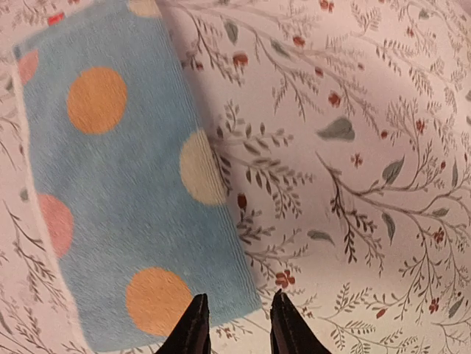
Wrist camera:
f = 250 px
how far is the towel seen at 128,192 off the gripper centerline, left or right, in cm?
Best guess: 6.7 centimeters left.
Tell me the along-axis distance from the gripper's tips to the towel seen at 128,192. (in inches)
2.5 inches from the fingertips.
